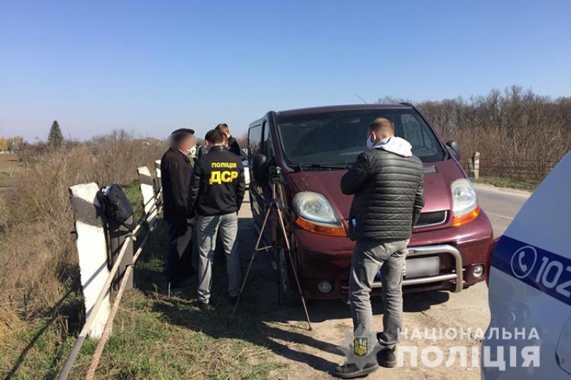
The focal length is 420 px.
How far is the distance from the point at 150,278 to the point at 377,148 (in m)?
3.70

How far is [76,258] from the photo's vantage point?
5.18 meters

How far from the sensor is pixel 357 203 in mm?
3238

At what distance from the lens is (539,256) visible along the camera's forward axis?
1.71 metres

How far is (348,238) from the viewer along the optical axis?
3758mm

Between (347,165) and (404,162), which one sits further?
(347,165)

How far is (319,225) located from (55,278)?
311 cm

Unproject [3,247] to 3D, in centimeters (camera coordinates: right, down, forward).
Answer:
(-439, 89, 653)

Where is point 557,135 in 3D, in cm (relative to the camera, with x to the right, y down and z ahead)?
(1367, -272, 2109)

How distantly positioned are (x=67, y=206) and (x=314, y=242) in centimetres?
520

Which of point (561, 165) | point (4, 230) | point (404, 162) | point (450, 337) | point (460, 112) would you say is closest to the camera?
point (561, 165)

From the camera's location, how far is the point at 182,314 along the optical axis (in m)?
4.34

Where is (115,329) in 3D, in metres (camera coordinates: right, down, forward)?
(-1.53, 1.26, 3.80)

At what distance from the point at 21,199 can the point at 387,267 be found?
861cm

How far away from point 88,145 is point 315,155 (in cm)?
913

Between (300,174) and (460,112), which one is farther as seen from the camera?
(460,112)

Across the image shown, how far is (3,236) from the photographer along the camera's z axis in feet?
25.7

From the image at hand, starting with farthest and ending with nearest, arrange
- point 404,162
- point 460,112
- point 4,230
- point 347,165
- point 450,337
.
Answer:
point 460,112, point 4,230, point 347,165, point 450,337, point 404,162

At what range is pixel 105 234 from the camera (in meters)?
3.92

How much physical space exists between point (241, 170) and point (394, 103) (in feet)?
7.74

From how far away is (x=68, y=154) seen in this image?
9.54 m

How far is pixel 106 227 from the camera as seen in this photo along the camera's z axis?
395 cm

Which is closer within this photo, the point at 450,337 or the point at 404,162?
the point at 404,162
